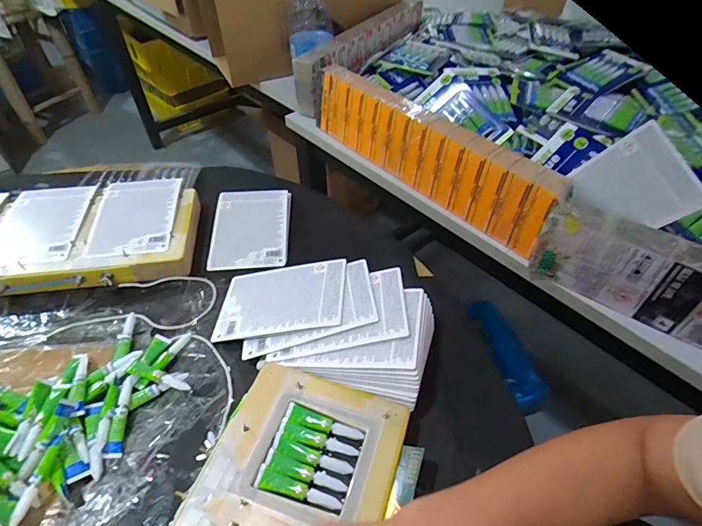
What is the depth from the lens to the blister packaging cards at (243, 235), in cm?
67.3
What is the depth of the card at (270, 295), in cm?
54.8
